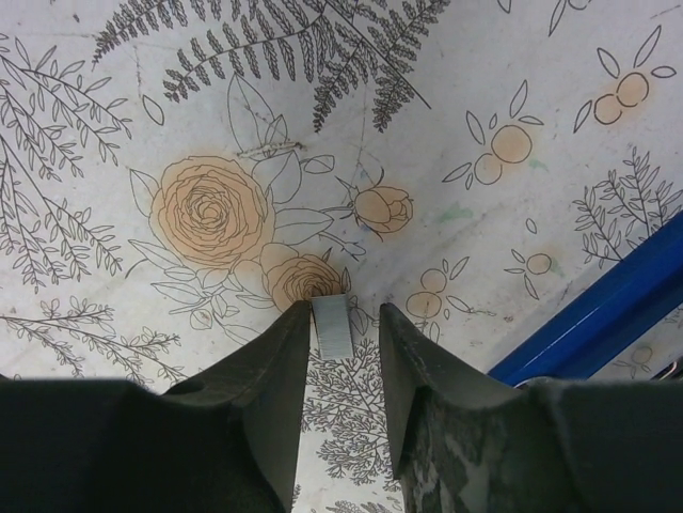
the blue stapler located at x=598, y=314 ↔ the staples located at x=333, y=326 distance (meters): 0.092
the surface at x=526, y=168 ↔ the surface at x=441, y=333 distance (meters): 0.065
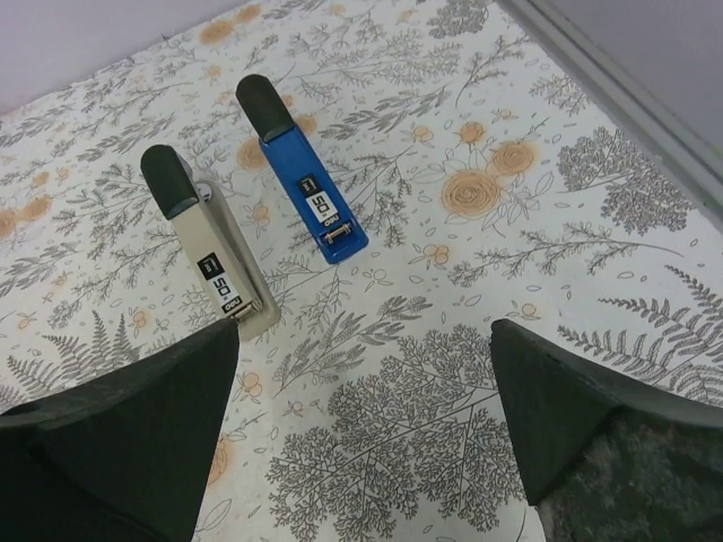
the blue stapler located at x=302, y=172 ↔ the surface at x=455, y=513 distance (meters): 0.218
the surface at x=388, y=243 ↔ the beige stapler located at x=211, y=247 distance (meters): 0.115
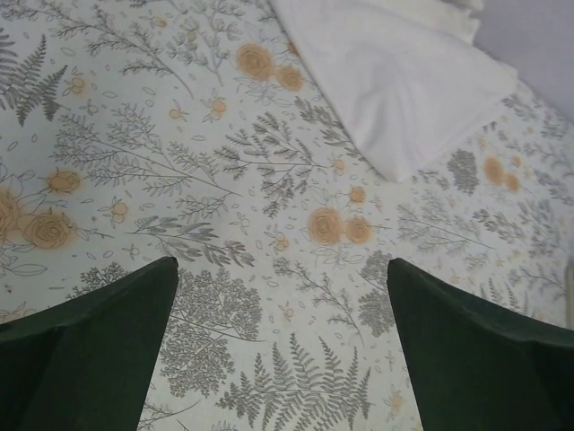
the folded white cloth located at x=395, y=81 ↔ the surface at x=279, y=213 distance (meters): 0.218
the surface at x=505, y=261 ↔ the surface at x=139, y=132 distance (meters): 0.471
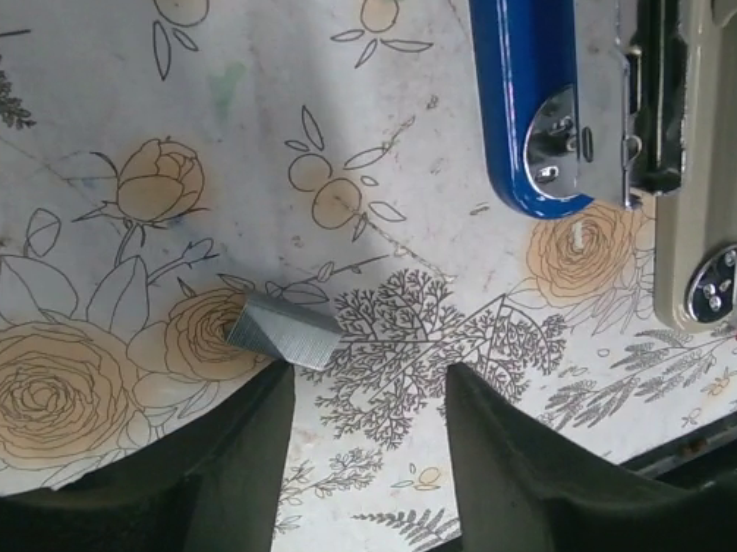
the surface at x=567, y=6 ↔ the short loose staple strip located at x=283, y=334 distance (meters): 0.096
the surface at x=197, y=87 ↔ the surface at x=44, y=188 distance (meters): 0.036
